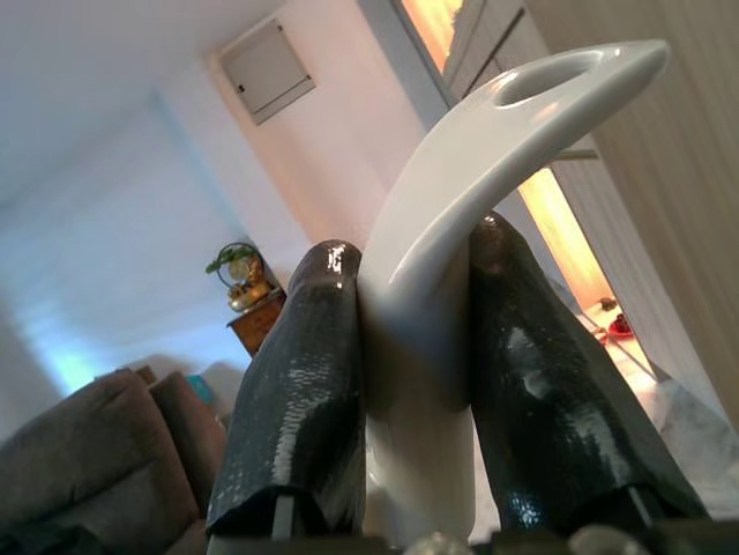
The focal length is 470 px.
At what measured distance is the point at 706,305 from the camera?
94.4 centimetres

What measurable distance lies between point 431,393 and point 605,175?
3.299 ft

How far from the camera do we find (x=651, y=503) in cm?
6.9

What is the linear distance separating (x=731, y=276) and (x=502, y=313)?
3.661ft

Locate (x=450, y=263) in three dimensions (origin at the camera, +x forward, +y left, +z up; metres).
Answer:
(0.066, -0.012, 0.001)

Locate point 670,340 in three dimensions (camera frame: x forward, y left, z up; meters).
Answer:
(1.103, -0.723, -0.164)

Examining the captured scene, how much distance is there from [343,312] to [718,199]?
3.545 ft

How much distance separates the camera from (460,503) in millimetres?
94

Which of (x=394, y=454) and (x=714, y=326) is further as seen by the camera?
(x=714, y=326)

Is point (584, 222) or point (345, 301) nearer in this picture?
point (345, 301)

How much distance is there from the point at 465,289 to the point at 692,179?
3.403 ft

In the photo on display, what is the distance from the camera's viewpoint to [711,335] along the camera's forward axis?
3.146ft

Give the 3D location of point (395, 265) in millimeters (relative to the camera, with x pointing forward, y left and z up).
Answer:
(67, -4, 1)

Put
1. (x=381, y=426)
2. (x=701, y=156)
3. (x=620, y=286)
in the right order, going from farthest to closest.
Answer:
(x=620, y=286) → (x=701, y=156) → (x=381, y=426)

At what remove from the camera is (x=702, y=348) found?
0.97m

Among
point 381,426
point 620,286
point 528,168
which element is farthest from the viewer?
point 620,286

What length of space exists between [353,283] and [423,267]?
0.048ft

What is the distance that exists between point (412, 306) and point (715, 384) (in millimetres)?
1200

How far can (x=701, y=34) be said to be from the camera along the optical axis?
845mm

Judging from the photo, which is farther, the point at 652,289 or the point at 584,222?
the point at 584,222

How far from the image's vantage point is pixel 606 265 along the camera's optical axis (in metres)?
1.27

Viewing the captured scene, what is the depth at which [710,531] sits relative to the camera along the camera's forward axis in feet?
0.29

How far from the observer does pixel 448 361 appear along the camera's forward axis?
74 mm
